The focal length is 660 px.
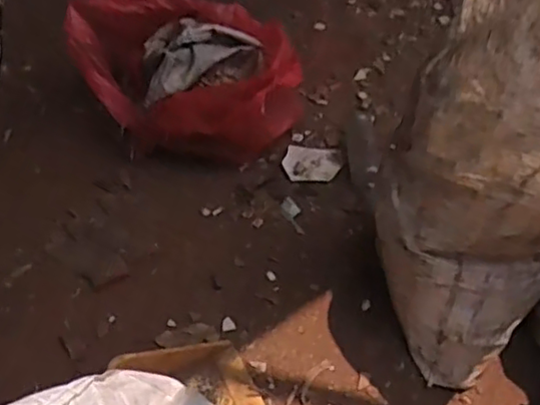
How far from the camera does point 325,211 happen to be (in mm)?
1504

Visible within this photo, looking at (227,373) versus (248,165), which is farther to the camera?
(248,165)

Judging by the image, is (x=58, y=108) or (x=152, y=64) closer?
(x=152, y=64)

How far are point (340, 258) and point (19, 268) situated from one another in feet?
2.300

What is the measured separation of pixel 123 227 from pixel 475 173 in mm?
843

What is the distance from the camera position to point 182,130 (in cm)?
151.9

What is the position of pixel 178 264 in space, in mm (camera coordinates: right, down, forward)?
(-199, 134, 1423)

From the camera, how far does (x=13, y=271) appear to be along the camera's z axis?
1.414 metres

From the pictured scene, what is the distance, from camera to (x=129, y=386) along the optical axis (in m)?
1.048

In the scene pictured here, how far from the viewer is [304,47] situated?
1832mm

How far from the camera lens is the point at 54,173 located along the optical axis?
154.8cm

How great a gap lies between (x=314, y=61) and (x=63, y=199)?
758 mm

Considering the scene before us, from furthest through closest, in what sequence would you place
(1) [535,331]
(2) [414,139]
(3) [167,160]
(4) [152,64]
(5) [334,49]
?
(5) [334,49], (3) [167,160], (4) [152,64], (1) [535,331], (2) [414,139]

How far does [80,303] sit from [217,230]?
336mm

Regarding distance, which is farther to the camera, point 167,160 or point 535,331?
point 167,160

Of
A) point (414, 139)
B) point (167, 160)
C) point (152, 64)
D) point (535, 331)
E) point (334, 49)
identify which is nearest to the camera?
point (414, 139)

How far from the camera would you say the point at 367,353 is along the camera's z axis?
130.6 cm

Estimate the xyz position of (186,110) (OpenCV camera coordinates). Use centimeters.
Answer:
(-18.8, -20.6, 148.8)

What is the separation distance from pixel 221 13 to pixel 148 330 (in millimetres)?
755

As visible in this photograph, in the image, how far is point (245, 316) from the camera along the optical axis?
1.354m

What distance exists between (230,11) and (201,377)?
0.845 meters

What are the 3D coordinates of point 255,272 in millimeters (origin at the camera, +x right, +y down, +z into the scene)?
(-31, 149, 1409)

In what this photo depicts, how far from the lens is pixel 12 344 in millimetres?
1317
